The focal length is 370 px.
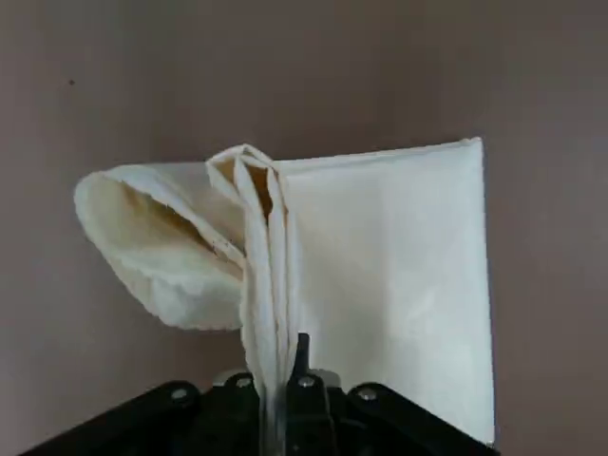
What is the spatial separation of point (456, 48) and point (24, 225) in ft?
1.17

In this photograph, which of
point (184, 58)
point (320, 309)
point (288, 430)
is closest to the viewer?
point (288, 430)

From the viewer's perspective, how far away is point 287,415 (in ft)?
0.30

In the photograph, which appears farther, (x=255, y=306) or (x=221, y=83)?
(x=221, y=83)

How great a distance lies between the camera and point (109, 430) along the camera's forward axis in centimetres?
8.8

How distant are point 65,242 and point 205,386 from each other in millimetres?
158

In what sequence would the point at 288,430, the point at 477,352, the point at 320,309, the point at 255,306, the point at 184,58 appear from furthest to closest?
the point at 477,352, the point at 184,58, the point at 320,309, the point at 255,306, the point at 288,430

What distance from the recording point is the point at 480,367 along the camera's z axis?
0.29 metres

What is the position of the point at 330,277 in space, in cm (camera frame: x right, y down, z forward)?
(1.6, 2.9, 24.2)

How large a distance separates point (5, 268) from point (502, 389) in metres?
0.42

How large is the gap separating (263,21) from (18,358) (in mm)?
326

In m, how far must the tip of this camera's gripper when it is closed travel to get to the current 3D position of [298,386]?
0.05

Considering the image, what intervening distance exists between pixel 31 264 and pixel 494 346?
0.38m

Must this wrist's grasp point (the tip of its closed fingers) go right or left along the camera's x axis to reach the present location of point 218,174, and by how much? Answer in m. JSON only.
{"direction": "left", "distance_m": 0.030}

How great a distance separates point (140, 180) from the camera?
8.14 inches

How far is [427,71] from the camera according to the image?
0.28 m

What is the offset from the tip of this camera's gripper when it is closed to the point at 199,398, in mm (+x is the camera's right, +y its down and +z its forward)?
(-22, -4, -53)

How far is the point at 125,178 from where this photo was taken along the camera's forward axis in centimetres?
20.8

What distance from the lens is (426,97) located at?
0.28 metres

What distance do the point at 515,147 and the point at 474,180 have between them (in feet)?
0.15

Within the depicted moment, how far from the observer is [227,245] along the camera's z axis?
185 mm

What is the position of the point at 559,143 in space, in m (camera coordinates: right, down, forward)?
(0.199, -0.070, 0.286)

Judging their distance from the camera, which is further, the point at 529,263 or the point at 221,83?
the point at 529,263

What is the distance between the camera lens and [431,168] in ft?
0.87

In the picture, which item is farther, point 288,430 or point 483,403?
point 483,403

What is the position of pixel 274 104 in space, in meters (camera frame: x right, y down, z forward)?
(-0.023, -0.096, 0.272)

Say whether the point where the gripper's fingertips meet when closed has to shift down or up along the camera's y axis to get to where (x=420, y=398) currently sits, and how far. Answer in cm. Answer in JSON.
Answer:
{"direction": "down", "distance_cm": 5.8}
